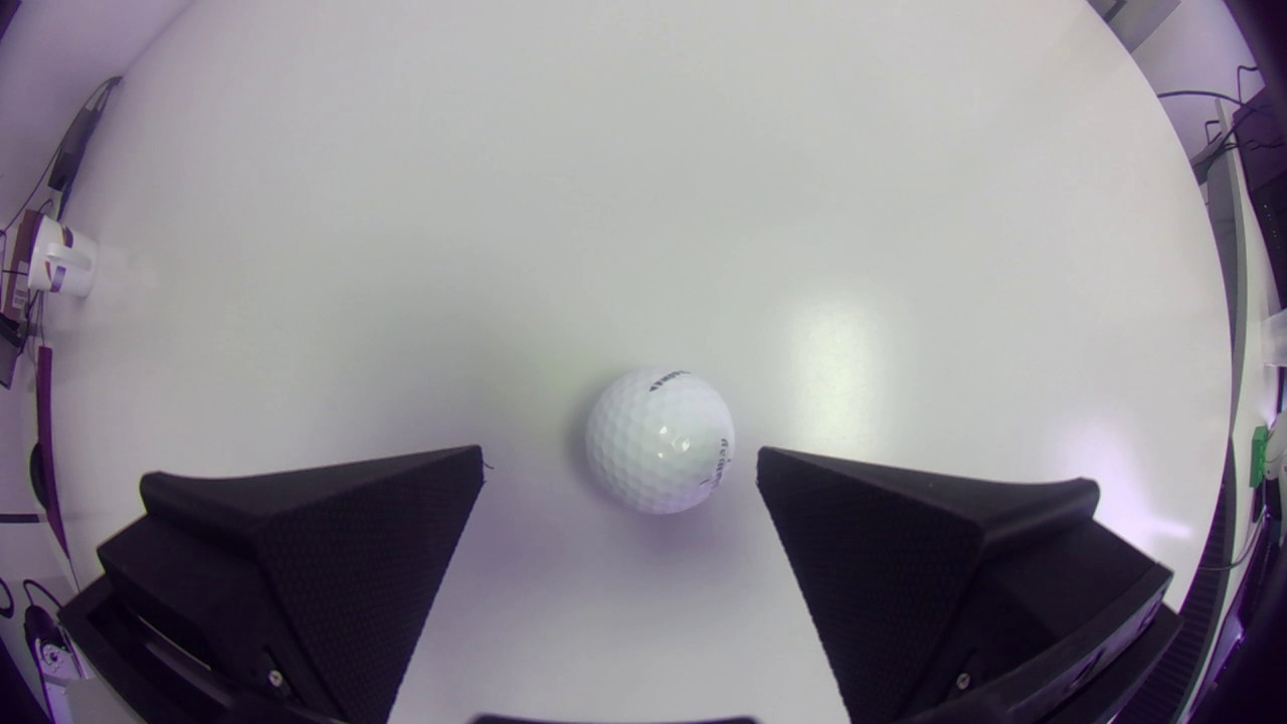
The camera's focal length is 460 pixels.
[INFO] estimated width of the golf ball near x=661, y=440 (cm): 4.1
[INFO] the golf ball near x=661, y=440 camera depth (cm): 11.4
